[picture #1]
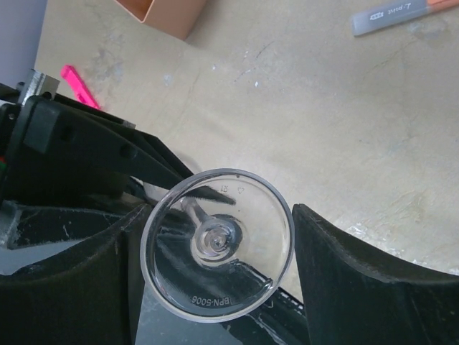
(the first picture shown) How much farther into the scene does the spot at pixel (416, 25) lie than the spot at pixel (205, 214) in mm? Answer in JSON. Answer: {"estimate_mm": 187}
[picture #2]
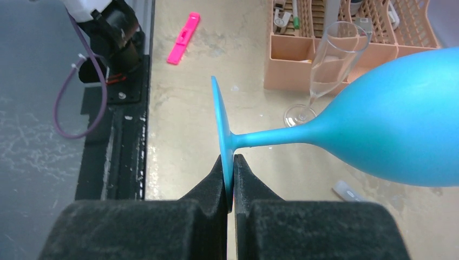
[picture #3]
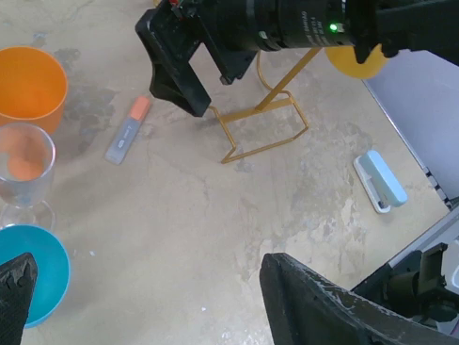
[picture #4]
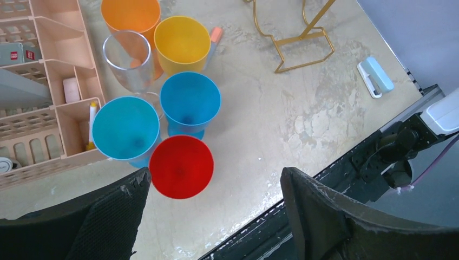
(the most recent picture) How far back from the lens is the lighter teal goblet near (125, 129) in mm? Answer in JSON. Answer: {"estimate_mm": 362}
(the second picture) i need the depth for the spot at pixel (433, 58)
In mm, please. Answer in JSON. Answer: {"estimate_mm": 114}
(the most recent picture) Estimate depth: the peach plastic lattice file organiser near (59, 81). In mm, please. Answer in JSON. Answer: {"estimate_mm": 396}
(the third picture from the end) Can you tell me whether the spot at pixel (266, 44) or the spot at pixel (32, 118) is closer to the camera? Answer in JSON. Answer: {"estimate": "spot at pixel (32, 118)"}
